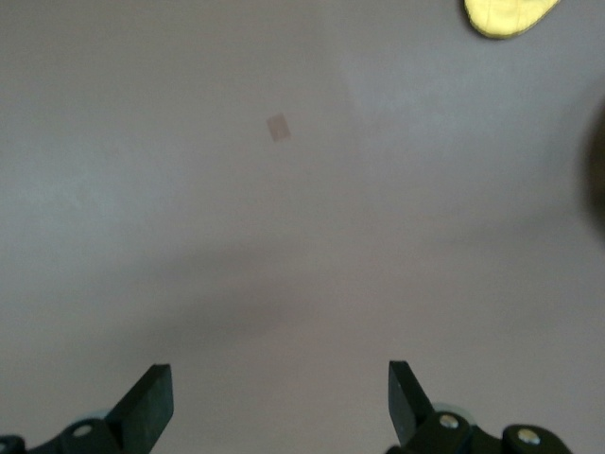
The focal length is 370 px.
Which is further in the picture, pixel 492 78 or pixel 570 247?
pixel 570 247

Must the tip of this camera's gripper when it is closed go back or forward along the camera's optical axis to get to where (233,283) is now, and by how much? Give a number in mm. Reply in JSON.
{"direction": "forward", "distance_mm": 345}

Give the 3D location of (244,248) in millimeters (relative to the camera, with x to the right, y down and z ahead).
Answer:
(-83, 23, 501)

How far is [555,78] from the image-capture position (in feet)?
1.502

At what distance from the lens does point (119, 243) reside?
19.92 inches

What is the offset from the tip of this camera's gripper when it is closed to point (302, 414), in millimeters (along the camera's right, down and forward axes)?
(5, 209, 374)

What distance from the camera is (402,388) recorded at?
126 mm

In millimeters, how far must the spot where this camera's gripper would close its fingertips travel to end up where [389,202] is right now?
359

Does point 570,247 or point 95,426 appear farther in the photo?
point 570,247

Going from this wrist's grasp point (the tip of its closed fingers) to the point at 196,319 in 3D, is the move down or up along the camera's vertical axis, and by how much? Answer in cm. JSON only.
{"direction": "down", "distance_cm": 6.3}

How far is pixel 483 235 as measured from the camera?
0.491 m

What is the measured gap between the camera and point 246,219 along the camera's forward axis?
0.495m

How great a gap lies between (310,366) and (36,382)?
0.410 metres

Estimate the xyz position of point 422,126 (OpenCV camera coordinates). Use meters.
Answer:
(0.150, -0.135, 0.471)

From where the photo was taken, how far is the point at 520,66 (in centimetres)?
45.7

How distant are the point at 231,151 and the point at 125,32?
0.200 metres

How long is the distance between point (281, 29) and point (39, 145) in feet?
1.169

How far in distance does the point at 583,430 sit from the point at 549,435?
0.603m

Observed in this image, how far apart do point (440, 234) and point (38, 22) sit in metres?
0.588

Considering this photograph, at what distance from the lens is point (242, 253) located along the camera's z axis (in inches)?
19.77

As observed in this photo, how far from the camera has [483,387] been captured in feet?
1.722

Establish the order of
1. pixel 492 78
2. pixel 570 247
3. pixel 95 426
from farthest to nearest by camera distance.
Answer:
pixel 570 247 → pixel 492 78 → pixel 95 426

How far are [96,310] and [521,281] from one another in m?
0.598

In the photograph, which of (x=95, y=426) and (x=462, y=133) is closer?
(x=95, y=426)

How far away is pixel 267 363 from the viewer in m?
0.527

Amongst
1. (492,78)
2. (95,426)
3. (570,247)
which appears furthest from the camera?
(570,247)

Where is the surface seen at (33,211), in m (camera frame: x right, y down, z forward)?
(-0.376, -0.027, 0.502)
